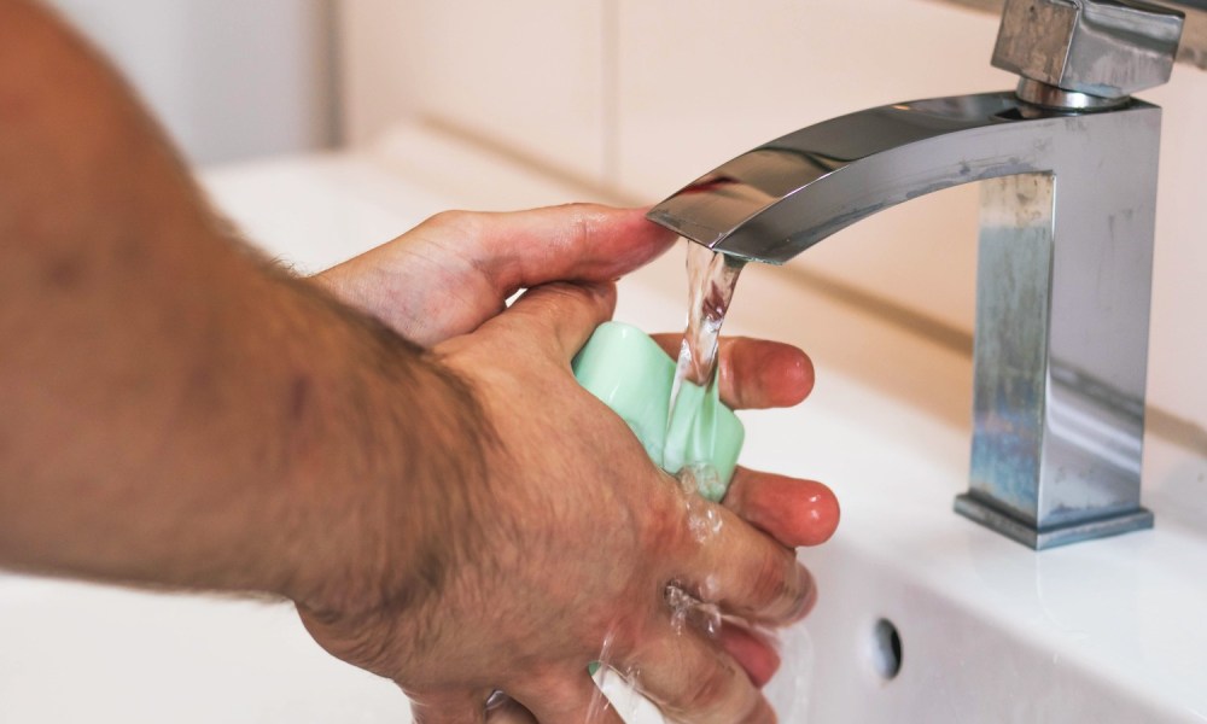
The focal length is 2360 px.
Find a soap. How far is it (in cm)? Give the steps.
Pixel: (649, 404)
Endpoints: (590, 338), (733, 473)
Size in the image = sqrt((733 - 590)**2 + (473 - 338)**2) = 197 px
True size ~ 5.3 cm
Distance from the camera = focal length * true size / size in the image = 2360 * 5.3 / 197 = 63.5 cm
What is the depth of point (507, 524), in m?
0.58
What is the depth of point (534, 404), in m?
0.60
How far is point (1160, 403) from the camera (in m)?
0.68
